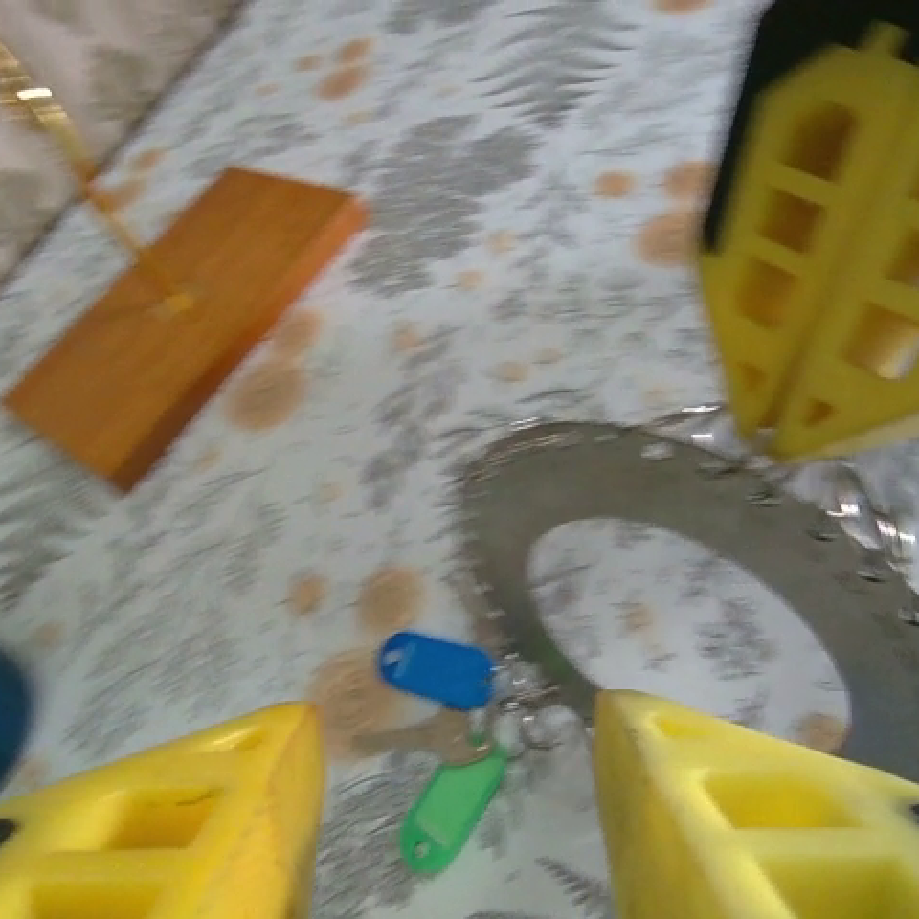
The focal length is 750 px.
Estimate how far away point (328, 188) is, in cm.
43.8
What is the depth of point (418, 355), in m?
0.369
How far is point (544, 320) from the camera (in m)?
0.356
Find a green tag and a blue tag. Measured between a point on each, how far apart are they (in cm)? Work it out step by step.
Green tag: pixel (452, 803), depth ≈ 25.1 cm
Blue tag: pixel (431, 669), depth ≈ 27.6 cm
Gap across the image ≈ 4.0 cm
Depth gap = 27.6 - 25.1 = 2.5 cm
Distance = √(gap across the image² + depth gap²) = √(4.0² + 2.5²) = 4.7 cm
